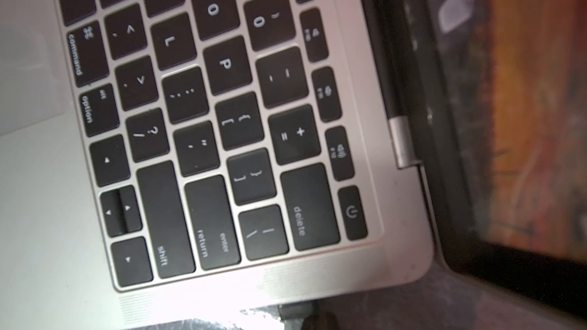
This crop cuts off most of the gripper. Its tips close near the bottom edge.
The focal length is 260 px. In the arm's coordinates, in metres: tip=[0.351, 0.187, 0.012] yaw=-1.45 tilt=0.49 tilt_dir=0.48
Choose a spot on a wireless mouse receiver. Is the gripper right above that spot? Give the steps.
Wireless mouse receiver: at (295, 312)
Spot straight below the gripper: (319, 325)
Error right in the image ≈ -0.010 m
Error up in the image ≈ 0.004 m
Image right, in the arm's axes = (cos(yaw), sin(yaw)) = (cos(-1.45), sin(-1.45)) = (0.121, -0.993)
Image up, in the arm's axes = (-sin(yaw), cos(yaw)) = (0.993, 0.121)
Move = error right × image right + error up × image up = -0.010 × (0.121, -0.993) + 0.004 × (0.993, 0.121) = (0.003, 0.010) m
Target = tip + move = (0.351, 0.187) + (0.003, 0.010) = (0.354, 0.197) m
Length of the move = √(0.003² + 0.010²) = 0.010 m
Lined up (within 0.02 m)? 0.010 < 0.02, so yes
